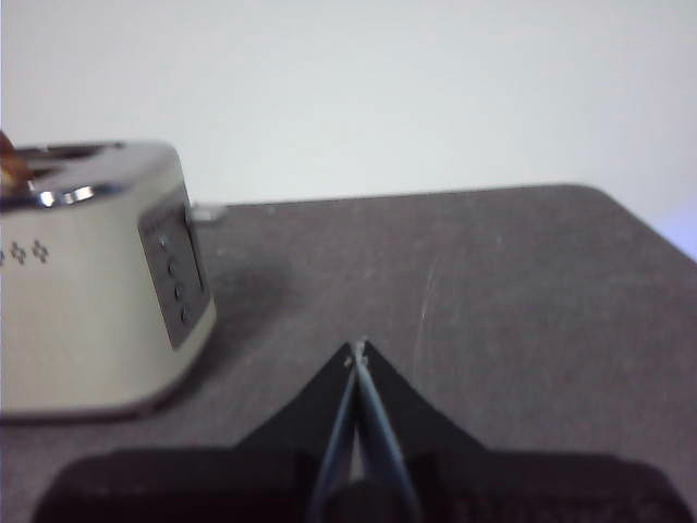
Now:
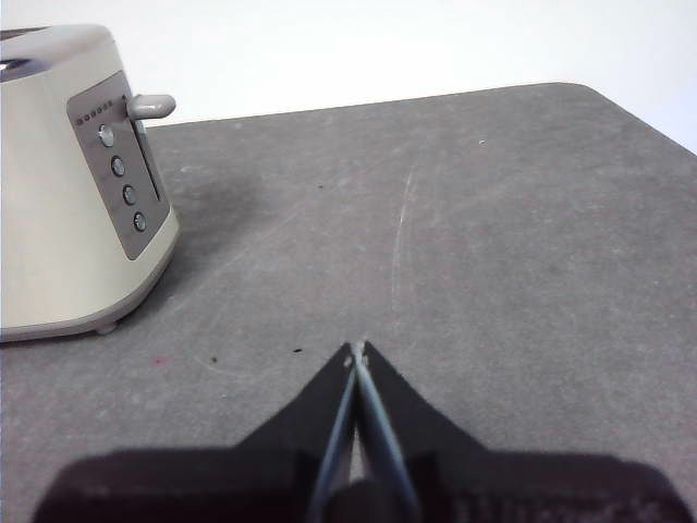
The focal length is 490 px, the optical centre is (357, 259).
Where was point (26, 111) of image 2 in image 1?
[105, 225]
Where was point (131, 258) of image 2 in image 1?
[175, 349]
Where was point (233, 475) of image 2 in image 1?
on the gripper
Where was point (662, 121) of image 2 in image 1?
[674, 222]
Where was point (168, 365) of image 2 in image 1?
hidden
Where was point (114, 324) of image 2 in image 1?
[153, 408]
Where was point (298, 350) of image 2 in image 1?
hidden
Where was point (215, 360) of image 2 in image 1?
hidden
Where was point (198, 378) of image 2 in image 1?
hidden
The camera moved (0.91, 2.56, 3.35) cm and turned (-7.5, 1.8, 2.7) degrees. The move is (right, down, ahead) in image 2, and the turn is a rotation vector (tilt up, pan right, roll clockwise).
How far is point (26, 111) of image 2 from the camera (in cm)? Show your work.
In image 1: (105, 225)
Lens distortion: small
Without the rotation = (105, 225) rotated by (7.5, -1.8, -2.7) degrees = (78, 171)
Shift in y = 171 - 111 = 60 px
Pixels from centre = 171 - 259 = -88 px
Depth = (focal length × move down - pixels from centre × move ahead) / shift = (490 × 2.56 - (-88) × 3.35) / 60 = (1254.4 - (-294.8)) / 60 = 1549.2 / 60 = 25.8 cm
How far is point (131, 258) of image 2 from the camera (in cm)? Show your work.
In image 1: (175, 349)
Lens distortion: small
Without the rotation = (175, 349) rotated by (7.5, -1.8, -2.7) degrees = (163, 293)
Shift in y = 293 - 258 = 35 px
Pixels from centre = 293 - 259 = 34 px
Depth = (focal length × move down - pixels from centre × move ahead) / shift = (490 × 2.56 - 34 × 3.35) / 35 = (1254.4 - 113.9) / 35 = 1140.5 / 35 = 32.6 cm
